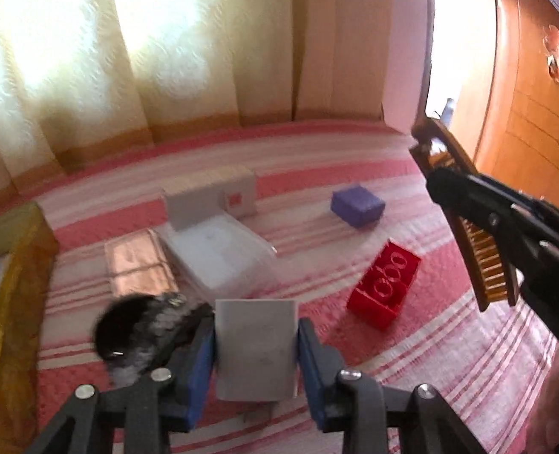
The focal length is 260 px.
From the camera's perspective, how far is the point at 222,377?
0.324 ft

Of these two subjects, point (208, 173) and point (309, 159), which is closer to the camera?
point (208, 173)

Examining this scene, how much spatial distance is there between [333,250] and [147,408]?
0.175 m

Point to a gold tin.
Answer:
[8,309]

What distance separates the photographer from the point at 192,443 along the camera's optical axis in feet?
0.289

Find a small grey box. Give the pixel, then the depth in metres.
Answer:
[255, 343], 0.103 metres

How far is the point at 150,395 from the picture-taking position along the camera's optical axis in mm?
58

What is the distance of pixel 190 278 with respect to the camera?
0.504 ft

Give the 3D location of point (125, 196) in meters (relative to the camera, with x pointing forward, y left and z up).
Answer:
(0.261, 0.175, 0.040)

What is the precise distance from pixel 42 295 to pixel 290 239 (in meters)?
0.212

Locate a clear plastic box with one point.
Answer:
(221, 258)

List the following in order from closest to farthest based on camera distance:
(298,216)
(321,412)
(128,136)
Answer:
1. (321,412)
2. (298,216)
3. (128,136)

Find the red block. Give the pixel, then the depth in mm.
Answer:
[384, 283], 152 mm

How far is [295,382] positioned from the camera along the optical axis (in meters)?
0.104

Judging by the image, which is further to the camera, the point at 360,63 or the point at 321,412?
the point at 360,63

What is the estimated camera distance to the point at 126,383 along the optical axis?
0.086 metres

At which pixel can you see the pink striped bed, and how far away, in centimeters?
(412, 377), 12.2 centimeters

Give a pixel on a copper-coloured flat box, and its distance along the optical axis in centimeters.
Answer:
(138, 264), 15.8 centimeters

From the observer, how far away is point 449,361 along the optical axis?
5.05 inches

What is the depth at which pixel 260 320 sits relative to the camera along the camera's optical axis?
105mm

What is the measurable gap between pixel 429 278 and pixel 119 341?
0.221m

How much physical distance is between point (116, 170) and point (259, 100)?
0.871 ft

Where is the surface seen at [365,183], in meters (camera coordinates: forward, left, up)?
(0.304, -0.105, 0.054)
